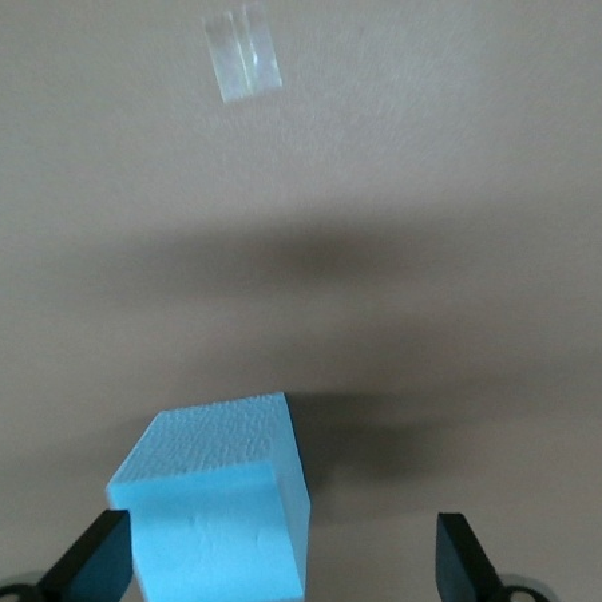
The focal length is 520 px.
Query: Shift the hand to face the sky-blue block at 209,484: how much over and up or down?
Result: 0.9 inches to the left and 0.5 inches up
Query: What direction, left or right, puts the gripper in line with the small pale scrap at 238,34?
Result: Left
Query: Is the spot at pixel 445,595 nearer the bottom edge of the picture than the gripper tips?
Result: Yes
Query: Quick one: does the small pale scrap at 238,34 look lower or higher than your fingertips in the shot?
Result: Higher
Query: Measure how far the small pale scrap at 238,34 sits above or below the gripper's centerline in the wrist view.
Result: 6.4 inches up
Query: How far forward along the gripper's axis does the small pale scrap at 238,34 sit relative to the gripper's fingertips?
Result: 1.2 inches
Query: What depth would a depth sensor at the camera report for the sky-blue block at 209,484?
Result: 6.4 inches
